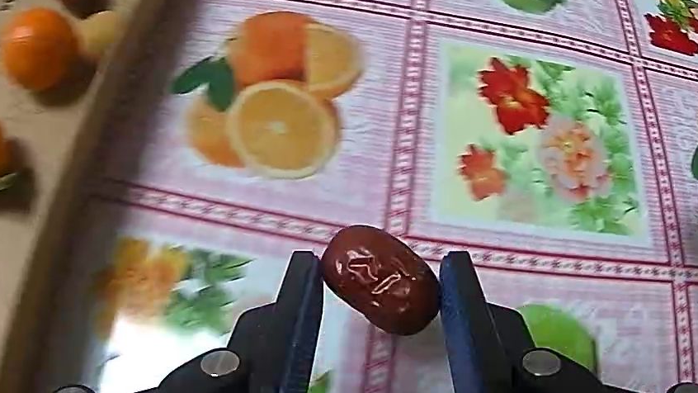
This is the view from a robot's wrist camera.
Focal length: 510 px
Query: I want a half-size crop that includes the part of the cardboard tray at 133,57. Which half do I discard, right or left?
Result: right
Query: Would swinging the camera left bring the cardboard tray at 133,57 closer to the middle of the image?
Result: yes
